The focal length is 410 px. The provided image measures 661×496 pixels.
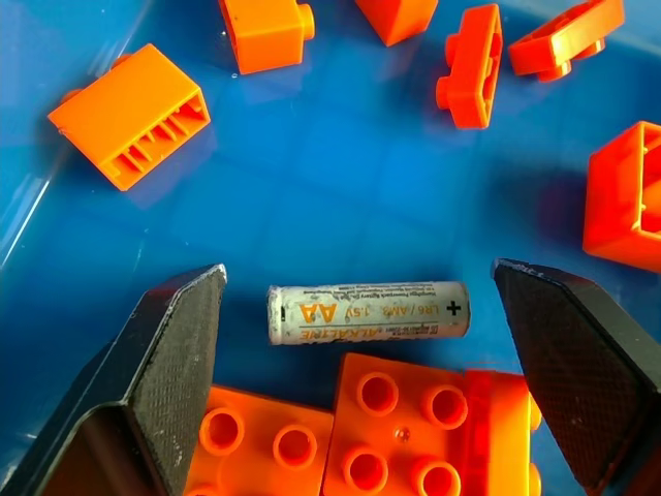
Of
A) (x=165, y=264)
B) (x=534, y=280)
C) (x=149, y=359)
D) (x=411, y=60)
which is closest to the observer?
(x=149, y=359)

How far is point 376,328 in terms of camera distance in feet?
0.310

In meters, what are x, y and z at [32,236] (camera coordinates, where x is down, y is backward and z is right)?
(-0.002, -0.100, -0.073)

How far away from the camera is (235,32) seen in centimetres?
10.3

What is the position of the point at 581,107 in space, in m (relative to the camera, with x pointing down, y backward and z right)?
(-0.043, -0.126, 0.080)

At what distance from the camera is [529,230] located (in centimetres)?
11.3

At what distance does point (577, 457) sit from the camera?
2.72 inches

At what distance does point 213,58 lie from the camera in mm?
117

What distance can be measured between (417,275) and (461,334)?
0.019m

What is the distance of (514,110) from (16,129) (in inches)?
5.26

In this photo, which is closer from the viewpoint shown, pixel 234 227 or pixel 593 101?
pixel 234 227

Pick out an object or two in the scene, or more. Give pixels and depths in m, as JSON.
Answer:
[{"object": "battery", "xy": [369, 313], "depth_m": 0.094}]

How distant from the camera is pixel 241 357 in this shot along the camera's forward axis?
99mm

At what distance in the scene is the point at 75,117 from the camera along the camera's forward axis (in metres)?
0.093

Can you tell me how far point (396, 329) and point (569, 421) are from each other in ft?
0.124

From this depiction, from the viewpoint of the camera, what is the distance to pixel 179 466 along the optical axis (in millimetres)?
67

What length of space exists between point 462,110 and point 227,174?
6.9cm

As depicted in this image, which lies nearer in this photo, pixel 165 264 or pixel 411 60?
pixel 165 264
